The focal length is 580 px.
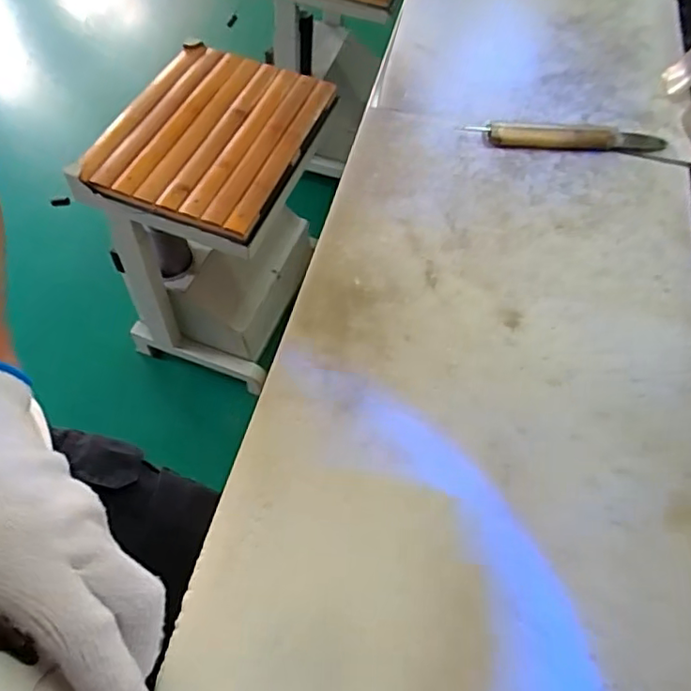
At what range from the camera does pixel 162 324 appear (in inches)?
43.07

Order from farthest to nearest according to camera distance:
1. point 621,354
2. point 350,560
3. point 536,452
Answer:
point 621,354 > point 536,452 > point 350,560

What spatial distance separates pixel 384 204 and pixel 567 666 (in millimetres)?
343

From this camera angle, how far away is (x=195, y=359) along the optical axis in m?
1.161

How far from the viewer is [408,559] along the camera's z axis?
0.325 metres

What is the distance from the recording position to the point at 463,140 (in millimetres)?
523

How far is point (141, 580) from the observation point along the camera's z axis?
0.279m

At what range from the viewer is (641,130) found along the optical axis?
21.45 inches

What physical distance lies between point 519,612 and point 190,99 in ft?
2.969

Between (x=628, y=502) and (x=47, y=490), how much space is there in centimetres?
32.1

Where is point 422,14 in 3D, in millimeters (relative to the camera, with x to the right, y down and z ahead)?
(85, -363, 635)

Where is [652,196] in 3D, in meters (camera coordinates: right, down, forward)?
(0.265, -0.129, 0.501)

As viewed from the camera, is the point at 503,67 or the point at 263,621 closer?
the point at 263,621

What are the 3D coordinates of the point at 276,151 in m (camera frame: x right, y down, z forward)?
(-0.104, -0.292, 0.873)

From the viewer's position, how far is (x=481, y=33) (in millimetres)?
595

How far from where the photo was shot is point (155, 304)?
103.9 centimetres

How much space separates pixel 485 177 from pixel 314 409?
0.266 m

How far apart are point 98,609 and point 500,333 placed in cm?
30.0

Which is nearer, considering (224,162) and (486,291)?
(486,291)

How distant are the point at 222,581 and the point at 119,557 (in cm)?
6.3

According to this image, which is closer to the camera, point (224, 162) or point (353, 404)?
point (353, 404)

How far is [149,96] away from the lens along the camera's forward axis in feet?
3.123

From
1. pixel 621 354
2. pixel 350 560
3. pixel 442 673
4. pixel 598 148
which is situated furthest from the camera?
pixel 598 148
